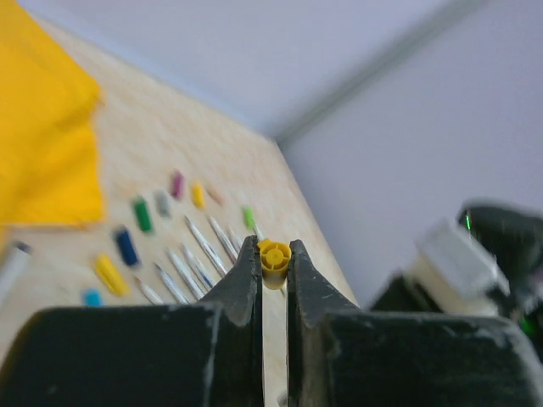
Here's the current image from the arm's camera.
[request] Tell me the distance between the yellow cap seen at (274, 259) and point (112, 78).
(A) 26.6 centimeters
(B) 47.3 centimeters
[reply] (B)
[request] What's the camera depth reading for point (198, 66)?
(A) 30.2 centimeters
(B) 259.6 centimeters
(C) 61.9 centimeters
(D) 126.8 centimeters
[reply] (C)
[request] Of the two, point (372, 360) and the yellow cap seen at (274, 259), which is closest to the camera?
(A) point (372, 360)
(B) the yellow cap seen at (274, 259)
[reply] (A)
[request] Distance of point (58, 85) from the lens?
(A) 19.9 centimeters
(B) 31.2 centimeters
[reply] (B)
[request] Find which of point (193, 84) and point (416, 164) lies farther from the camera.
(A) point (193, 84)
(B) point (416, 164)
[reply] (B)
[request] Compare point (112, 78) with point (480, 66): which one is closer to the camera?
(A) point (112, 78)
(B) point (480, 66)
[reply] (A)
